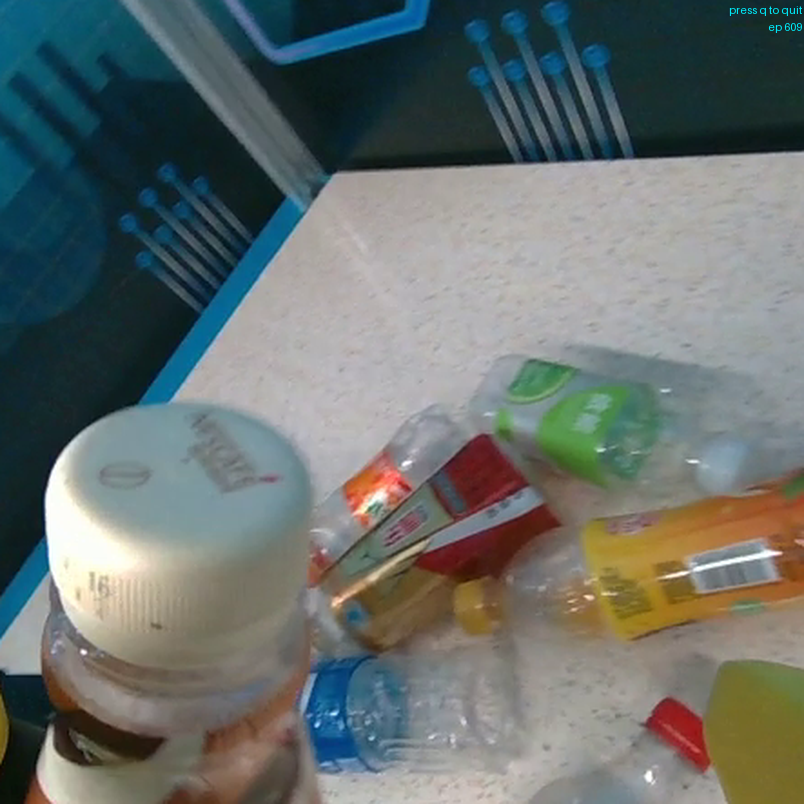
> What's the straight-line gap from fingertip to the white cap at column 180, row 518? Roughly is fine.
I'd put it at 0.03 metres.
